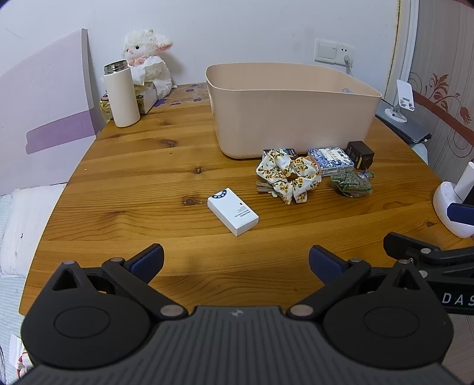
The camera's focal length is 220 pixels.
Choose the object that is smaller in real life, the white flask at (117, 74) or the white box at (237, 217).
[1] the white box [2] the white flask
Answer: [1] the white box
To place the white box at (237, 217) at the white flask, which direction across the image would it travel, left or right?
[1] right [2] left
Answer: [2] left
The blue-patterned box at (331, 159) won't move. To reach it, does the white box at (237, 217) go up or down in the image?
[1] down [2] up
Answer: [2] up
